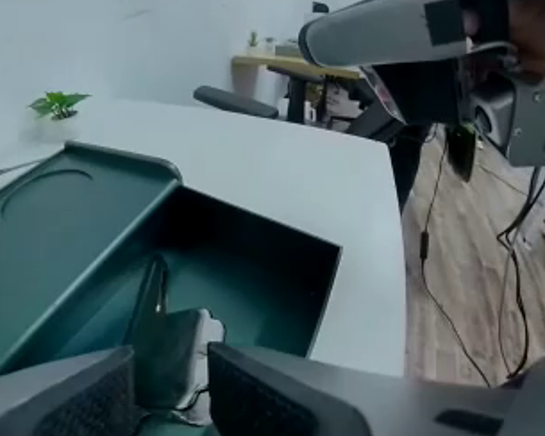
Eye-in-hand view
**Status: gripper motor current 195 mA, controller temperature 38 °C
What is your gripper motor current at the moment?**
My gripper motor current is 195 mA.

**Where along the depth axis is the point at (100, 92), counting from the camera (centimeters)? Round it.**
50 cm

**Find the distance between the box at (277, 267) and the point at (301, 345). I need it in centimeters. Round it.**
6 cm

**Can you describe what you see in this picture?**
A dark green box with its lid pushed to one side sits on a white table in front of your gripper, with a small potted plant, part of a robot arm, a wooden desk and cables on a wood-look floor also in view.

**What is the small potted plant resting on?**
the white table

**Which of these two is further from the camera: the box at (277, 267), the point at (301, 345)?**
the box at (277, 267)

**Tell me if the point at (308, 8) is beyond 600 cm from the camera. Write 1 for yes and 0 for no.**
0

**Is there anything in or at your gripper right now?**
A dark green piece with a pale, ragged-looking edge is between or just beyond my jaws, but I can't tell if I'm gripping it.

